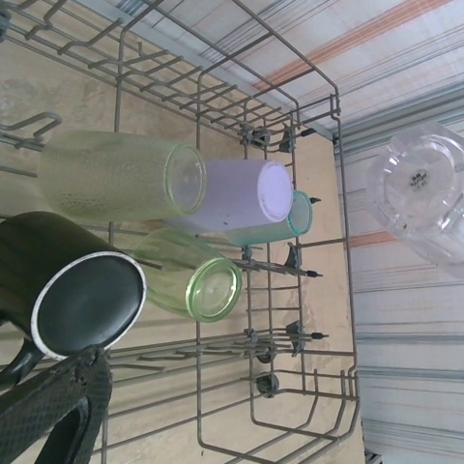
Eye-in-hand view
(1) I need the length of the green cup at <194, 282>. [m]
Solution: Approximately 0.115 metres.
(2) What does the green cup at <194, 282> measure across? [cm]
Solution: Approximately 7.3 centimetres.
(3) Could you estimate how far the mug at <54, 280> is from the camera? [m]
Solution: Approximately 0.228 metres.
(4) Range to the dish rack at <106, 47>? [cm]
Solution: Approximately 43.8 centimetres.
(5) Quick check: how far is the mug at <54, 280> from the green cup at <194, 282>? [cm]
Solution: Approximately 12.5 centimetres.
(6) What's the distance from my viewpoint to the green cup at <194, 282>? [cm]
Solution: Approximately 33.6 centimetres.
